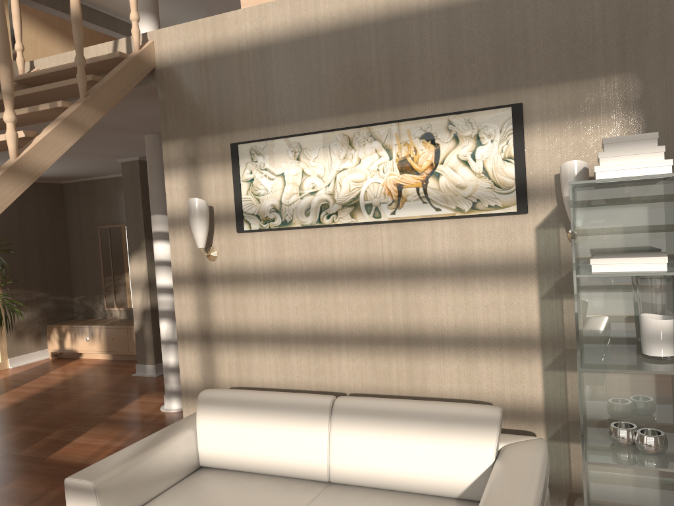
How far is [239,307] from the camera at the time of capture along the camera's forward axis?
326 centimetres

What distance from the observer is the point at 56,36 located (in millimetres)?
5281

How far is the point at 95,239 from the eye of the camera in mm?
8077

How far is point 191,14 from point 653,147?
900cm

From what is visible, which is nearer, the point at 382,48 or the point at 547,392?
the point at 547,392

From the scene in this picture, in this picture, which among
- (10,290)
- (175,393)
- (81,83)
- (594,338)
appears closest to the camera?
(594,338)

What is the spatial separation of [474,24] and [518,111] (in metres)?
0.46

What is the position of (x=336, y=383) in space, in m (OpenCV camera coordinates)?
(0.00, 0.68, 3.05)

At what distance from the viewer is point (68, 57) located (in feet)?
11.9

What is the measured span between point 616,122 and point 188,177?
2.21 m

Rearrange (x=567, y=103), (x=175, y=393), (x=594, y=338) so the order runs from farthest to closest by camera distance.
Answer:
(x=175, y=393) → (x=567, y=103) → (x=594, y=338)

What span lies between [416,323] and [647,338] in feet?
3.52

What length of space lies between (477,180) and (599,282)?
72cm

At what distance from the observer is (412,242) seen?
284 centimetres

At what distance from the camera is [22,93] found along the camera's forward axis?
10.6 feet

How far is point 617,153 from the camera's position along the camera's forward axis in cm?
196

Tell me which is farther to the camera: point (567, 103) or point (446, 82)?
point (446, 82)

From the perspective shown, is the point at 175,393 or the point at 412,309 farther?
the point at 175,393

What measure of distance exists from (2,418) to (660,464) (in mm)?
5253

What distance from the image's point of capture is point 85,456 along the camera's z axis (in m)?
4.14

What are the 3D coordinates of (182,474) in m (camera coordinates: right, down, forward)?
(-0.71, 1.03, 2.70)

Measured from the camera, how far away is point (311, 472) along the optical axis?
256 cm

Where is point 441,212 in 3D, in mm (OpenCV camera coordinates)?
(496, -191, 2758)
